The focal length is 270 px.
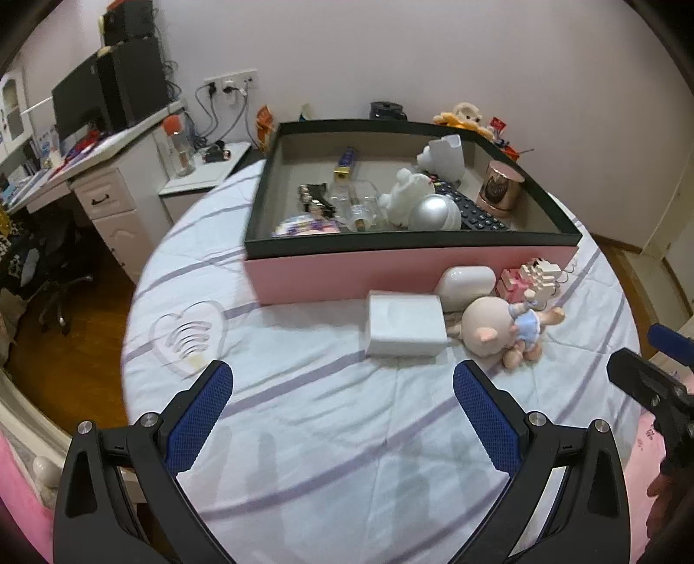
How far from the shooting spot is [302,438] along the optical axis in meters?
0.129

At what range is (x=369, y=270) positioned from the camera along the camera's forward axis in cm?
16.9

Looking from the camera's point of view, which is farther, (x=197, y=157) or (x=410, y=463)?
(x=197, y=157)

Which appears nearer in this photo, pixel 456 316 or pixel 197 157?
pixel 456 316

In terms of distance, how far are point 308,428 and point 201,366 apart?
0.081 meters

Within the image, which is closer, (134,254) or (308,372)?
(308,372)

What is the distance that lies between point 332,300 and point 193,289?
11.2 cm

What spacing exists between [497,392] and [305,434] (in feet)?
0.336

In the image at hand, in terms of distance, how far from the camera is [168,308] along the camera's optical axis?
7.03 inches

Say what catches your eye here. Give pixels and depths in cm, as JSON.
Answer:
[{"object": "white earbud case", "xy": [466, 282], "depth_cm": 16.1}, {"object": "white square box", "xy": [406, 323], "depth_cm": 15.7}, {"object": "silver ball", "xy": [434, 211], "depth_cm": 19.0}]

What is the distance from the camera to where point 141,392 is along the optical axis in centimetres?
13.8

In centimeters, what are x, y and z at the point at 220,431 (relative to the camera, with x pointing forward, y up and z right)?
(12.8, -8.6, -7.0)

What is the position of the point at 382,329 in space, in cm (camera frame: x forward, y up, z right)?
(15.4, -2.6, 2.5)

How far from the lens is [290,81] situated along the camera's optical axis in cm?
84.8

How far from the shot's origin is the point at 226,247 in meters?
0.221

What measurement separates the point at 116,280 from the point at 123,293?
157 millimetres

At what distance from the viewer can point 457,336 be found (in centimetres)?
17.0

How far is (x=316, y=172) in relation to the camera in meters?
0.302
